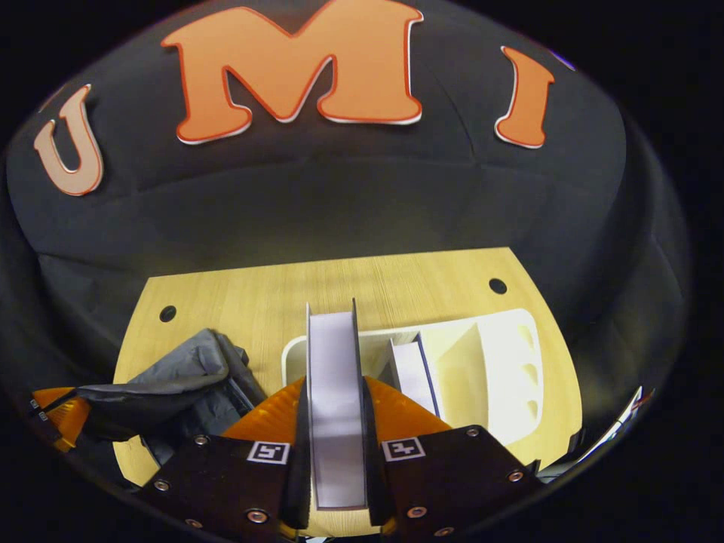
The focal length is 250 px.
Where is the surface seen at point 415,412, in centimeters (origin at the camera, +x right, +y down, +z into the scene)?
(2.9, 7.5, 9.5)

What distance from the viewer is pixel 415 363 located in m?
0.21

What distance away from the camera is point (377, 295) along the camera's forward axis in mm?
524

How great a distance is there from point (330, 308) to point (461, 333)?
0.906 ft

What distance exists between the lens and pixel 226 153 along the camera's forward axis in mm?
284

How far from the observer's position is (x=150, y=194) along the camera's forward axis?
294mm

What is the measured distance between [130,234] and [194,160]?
0.30m

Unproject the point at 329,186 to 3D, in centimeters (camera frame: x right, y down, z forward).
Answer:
(-5.1, -16.7, 39.2)

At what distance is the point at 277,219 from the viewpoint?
43.4 centimetres

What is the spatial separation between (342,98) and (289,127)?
0.296 feet

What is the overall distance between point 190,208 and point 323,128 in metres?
0.29

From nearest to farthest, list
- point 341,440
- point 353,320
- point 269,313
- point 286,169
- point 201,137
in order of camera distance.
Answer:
point 341,440
point 353,320
point 201,137
point 286,169
point 269,313

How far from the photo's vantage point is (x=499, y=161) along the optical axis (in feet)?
1.26

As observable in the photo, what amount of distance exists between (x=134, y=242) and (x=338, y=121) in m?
0.54

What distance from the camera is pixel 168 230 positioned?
1.259ft

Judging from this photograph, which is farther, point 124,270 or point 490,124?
point 124,270

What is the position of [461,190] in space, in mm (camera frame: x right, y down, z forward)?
(213, -189, 448)

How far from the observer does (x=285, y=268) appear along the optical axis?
563 mm

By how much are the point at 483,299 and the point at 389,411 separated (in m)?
0.52

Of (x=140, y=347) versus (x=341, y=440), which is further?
(x=140, y=347)

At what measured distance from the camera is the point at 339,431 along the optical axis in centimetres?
10.0

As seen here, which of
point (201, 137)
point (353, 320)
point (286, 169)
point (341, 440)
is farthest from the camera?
point (286, 169)
